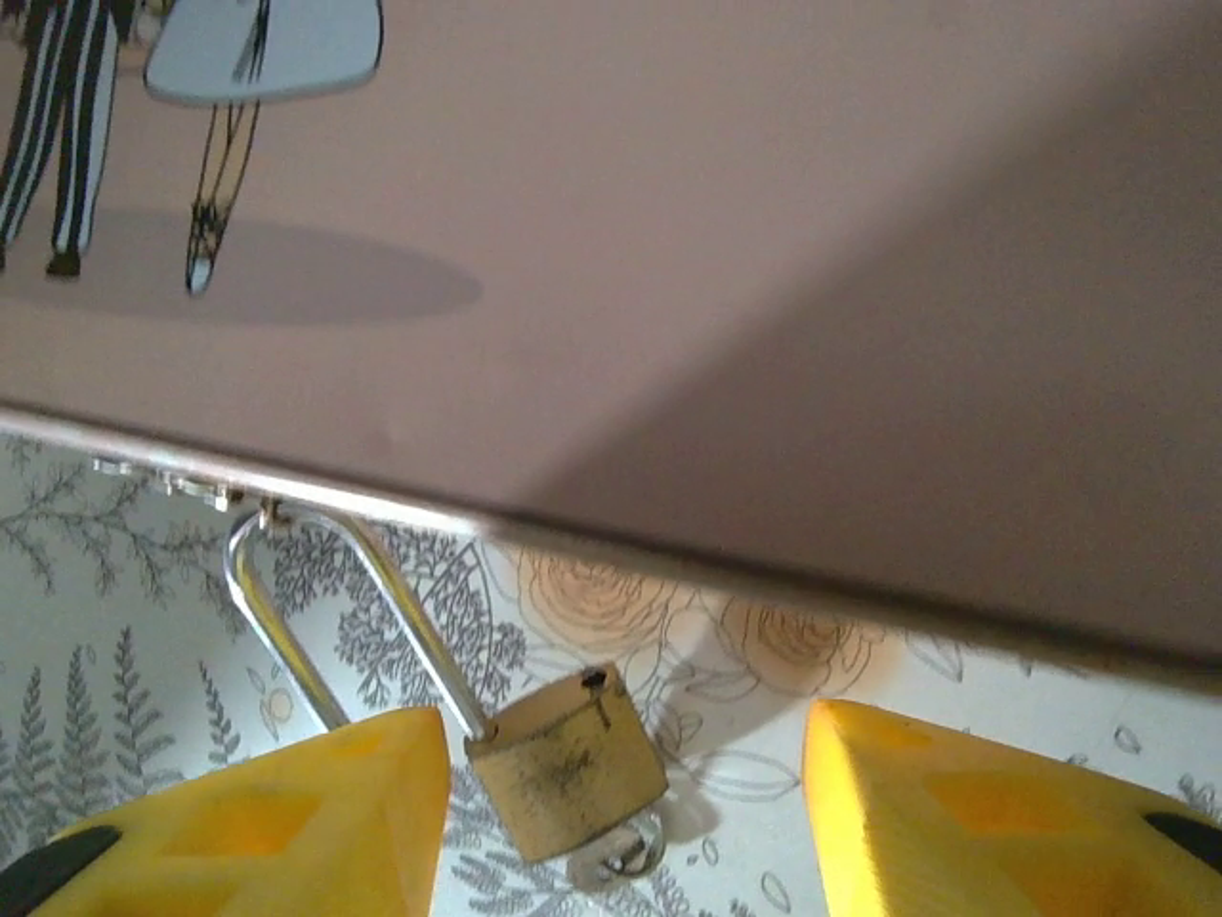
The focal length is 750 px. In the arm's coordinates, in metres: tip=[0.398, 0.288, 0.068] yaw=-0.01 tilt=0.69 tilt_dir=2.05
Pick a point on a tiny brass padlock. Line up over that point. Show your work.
Tiny brass padlock: pixel (566, 765)
Going straight down, the gripper lands at: (721, 685)
Gap right in the image ≈ -0.023 m
Gap up in the image ≈ -0.011 m
Image right, in the arm's axes = (cos(yaw), sin(yaw)) = (cos(-0.01), sin(-0.01)) = (1.000, -0.010)
Image up, in the arm's axes = (-sin(yaw), cos(yaw)) = (0.010, 1.000)
Move = gap right * image right + gap up * image up = -0.023 * (1.000, -0.010) + (-0.011) * (0.010, 1.000) = (-0.023, -0.011) m
Target = tip + move = (0.398, 0.288) + (-0.023, -0.011) = (0.375, 0.277) m
Distance to move = sqrt((-0.023)^2 + (-0.011)^2) = 0.025 m
Lined up already (within 0.02 m)? 0.025 >= 0.02, so no
